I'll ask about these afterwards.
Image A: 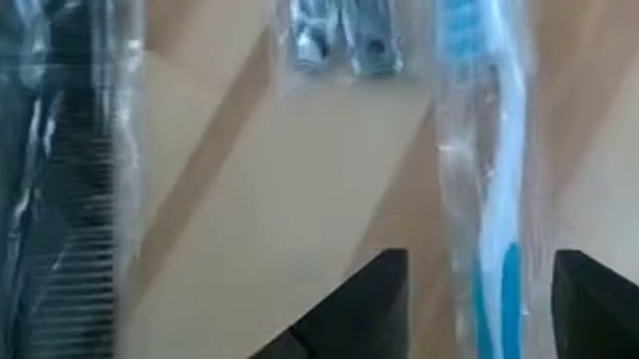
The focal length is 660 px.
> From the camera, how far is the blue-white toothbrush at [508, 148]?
About 0.142 m.
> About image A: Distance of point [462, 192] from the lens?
Its depth is about 0.149 m.
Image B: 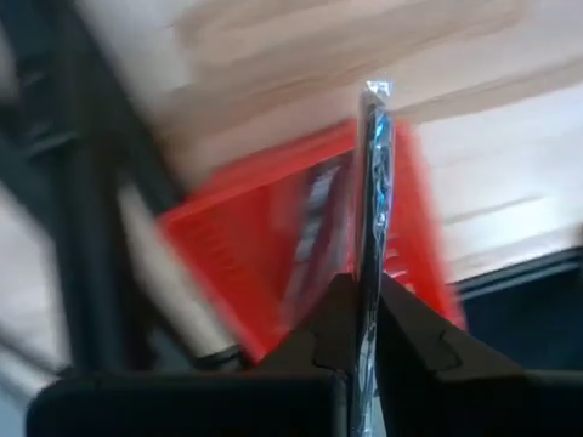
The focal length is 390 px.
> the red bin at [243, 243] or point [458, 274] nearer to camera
The red bin at [243, 243] is closest.
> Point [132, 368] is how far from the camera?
The depth is 0.135 m.
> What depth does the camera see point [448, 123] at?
It's roughly 0.213 m from the lens.
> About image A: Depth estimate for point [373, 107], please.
I'd say 0.155 m.
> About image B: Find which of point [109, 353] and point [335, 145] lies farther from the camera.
Point [335, 145].
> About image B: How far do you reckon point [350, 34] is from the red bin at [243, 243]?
0.125 m
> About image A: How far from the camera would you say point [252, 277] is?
I'd estimate 0.152 m.
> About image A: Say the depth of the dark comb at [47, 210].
Somewhere near 0.157 m.
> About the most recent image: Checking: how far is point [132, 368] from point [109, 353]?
They're about 0.009 m apart.
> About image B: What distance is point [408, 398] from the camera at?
About 0.065 m.
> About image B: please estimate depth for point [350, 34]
Roughly 0.186 m from the viewpoint.
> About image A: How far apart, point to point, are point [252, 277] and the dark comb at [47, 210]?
Best guess: 0.048 m.
